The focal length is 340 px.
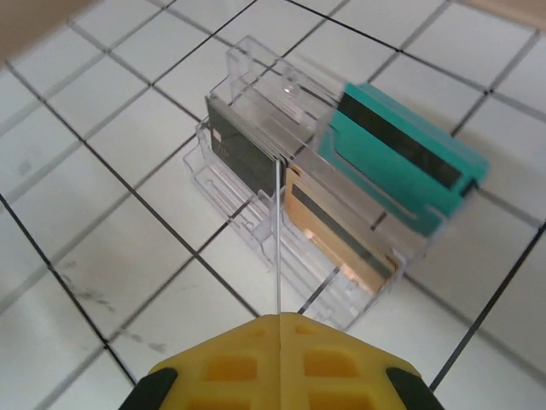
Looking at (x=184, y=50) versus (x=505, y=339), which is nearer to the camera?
(x=505, y=339)

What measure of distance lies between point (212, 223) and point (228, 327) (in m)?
0.091

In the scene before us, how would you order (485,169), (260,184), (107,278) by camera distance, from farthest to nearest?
(107,278)
(260,184)
(485,169)

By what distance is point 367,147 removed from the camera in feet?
0.680

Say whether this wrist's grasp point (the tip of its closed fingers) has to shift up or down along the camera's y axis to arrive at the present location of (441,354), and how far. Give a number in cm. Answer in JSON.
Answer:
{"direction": "down", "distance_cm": 6.8}

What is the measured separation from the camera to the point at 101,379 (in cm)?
26.0

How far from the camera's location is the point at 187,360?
67 mm

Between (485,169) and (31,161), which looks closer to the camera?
(485,169)

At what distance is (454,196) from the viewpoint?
18.0 centimetres

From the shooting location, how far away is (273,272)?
277 mm

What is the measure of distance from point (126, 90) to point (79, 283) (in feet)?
0.741

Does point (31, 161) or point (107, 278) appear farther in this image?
point (31, 161)

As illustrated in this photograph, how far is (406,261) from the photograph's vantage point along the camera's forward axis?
0.869 feet

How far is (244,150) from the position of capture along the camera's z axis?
0.843 ft

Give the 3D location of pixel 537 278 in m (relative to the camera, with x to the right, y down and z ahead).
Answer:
(0.195, 0.052, 0.246)

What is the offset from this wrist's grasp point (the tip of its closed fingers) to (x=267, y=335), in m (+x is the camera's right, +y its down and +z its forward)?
(-0.003, -0.005, -0.016)

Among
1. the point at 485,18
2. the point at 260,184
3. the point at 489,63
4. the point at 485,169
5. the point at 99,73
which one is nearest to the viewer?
the point at 485,169

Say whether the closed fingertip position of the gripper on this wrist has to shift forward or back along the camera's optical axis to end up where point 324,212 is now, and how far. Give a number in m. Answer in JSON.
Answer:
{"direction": "forward", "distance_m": 0.124}

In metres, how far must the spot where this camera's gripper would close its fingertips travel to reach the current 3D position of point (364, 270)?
0.136

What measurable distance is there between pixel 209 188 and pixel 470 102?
0.860ft

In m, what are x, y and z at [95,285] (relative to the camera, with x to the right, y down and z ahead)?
(-0.156, 0.068, 0.294)

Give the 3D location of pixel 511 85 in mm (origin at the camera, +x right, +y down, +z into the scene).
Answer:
(229, -118, 320)

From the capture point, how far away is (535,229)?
26.1 cm

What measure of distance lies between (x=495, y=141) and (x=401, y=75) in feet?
0.366

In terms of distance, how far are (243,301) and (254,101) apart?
0.208m

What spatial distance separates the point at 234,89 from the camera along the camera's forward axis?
37.0 centimetres

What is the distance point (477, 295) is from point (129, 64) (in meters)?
0.440
